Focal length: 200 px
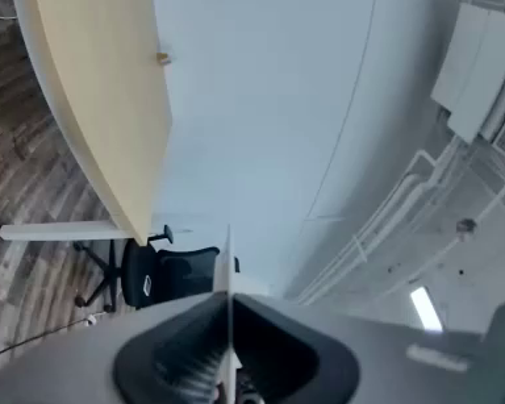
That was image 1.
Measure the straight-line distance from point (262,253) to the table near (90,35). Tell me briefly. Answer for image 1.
About 313 centimeters.
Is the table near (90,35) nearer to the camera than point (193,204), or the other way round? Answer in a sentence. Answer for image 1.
The table near (90,35) is nearer.
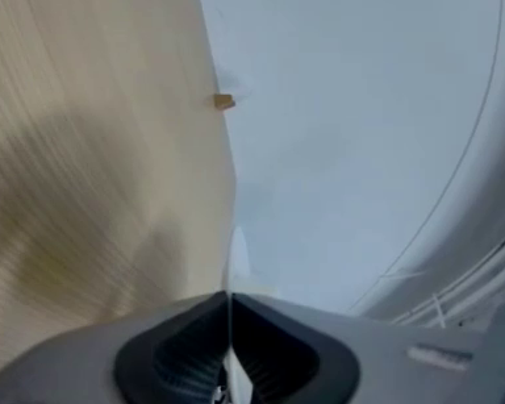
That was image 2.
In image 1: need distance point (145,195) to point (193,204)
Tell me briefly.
About 131 centimeters, straight-line.
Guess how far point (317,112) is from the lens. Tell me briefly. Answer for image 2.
77 centimeters.
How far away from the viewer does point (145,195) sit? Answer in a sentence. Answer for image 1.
That's 69 centimeters.
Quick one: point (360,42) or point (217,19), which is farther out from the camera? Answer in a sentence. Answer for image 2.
The more distant is point (360,42).
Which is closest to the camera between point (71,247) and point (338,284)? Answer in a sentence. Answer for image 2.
Pretty sure it's point (71,247).
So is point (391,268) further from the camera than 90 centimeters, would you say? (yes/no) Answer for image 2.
yes
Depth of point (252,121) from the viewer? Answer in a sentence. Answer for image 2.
It's about 78 centimeters away.
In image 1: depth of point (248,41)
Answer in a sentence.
I'd say 103 centimeters.
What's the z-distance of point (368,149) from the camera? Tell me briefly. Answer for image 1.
About 196 centimeters from the camera.
